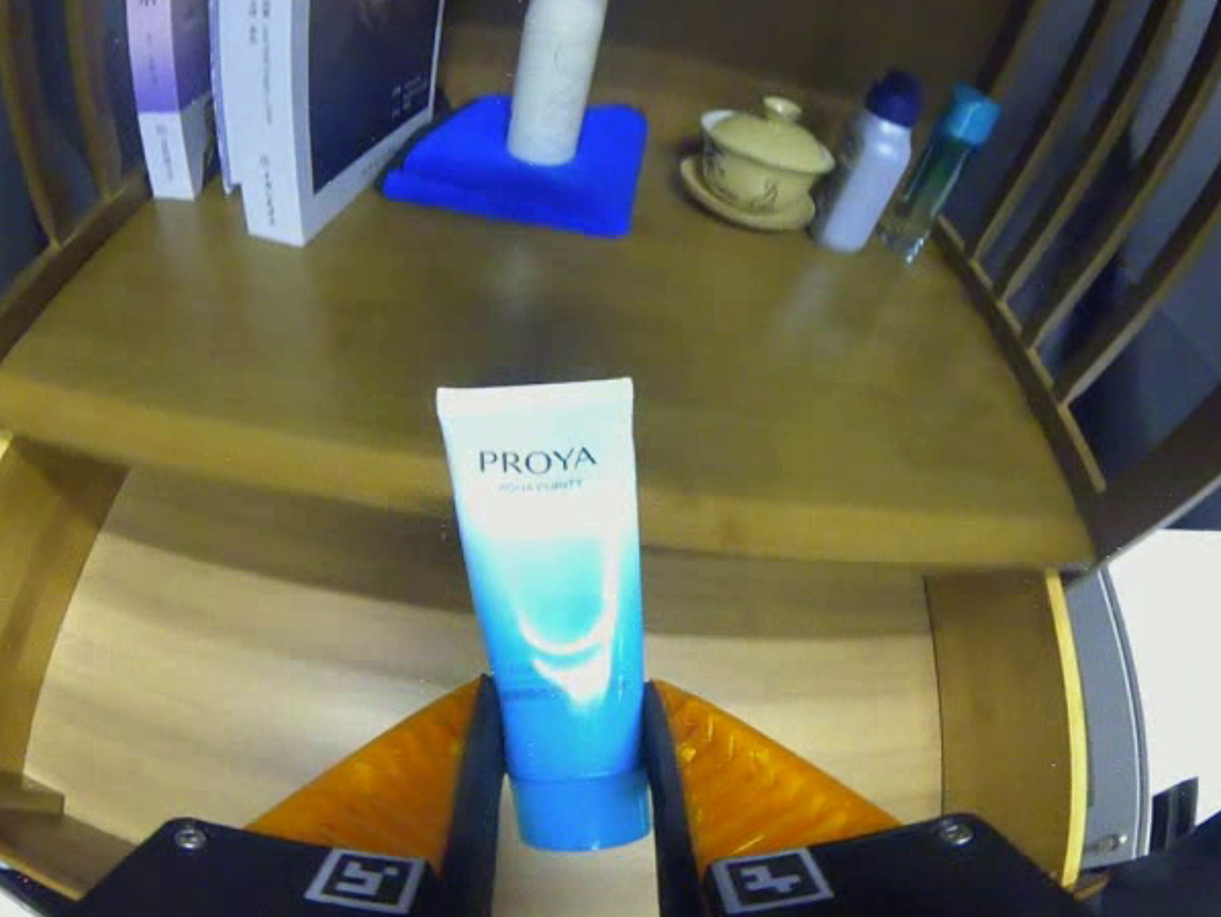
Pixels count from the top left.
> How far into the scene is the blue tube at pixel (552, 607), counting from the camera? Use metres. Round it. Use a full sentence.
Relative to the camera, the blue tube at pixel (552, 607) sits at a depth of 0.12 metres.
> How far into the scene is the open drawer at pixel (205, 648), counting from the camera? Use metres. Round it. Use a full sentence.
Relative to the camera, the open drawer at pixel (205, 648) sits at a depth of 0.27 metres.
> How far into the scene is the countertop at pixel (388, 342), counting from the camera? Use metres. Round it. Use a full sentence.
Relative to the camera, the countertop at pixel (388, 342) sits at a depth of 0.27 metres.
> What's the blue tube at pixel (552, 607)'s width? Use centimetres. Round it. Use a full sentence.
The breadth of the blue tube at pixel (552, 607) is about 3 centimetres.
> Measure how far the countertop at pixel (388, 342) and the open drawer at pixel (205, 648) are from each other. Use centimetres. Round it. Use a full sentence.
From the countertop at pixel (388, 342) to the open drawer at pixel (205, 648) it is 20 centimetres.
